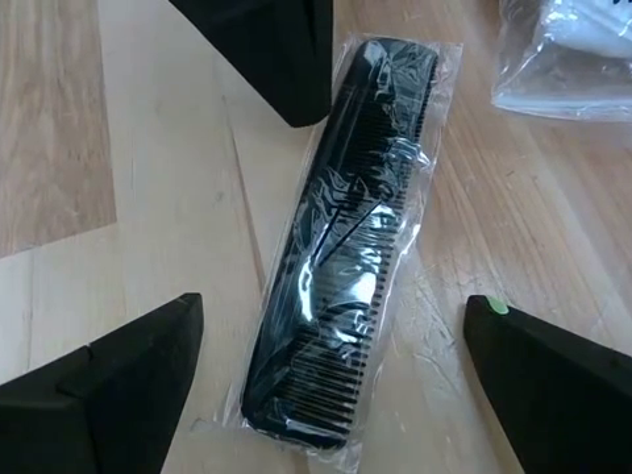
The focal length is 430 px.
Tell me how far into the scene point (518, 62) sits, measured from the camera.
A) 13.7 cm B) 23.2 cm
A
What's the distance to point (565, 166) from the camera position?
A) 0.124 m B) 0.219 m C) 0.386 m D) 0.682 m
A
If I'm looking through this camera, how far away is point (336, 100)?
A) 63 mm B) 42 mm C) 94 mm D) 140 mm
D
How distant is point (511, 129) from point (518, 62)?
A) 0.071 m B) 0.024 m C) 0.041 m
B
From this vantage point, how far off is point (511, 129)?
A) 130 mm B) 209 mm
A
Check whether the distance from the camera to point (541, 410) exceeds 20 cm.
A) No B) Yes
A
